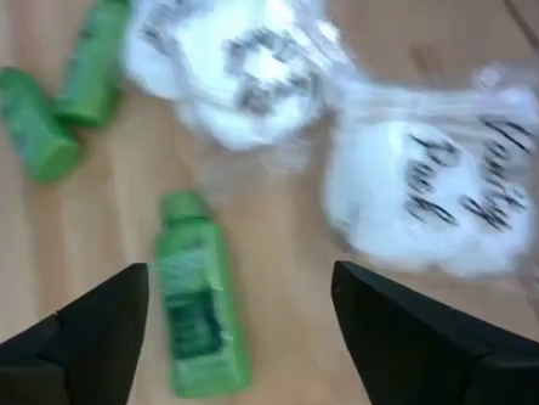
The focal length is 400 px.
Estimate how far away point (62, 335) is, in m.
0.066
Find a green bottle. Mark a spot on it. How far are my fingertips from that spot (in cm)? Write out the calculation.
Where the fingertips would meet: at (250, 283), depth: about 10.9 cm
Green bottle: at (211, 365), depth: about 17.0 cm
Forward = object depth - fingertip depth = 17.0 - 10.9 = 6.1 cm
Right of the fingertips: about -1.1 cm
Down from the fingertips: about 4.6 cm
Distance = sqrt(forward^2 + right^2 + down^2) = sqrt(6.1^2 + (-1.1)^2 + 4.6^2) = 7.7 cm
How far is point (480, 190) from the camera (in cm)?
14.6
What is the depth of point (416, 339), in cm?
7.1
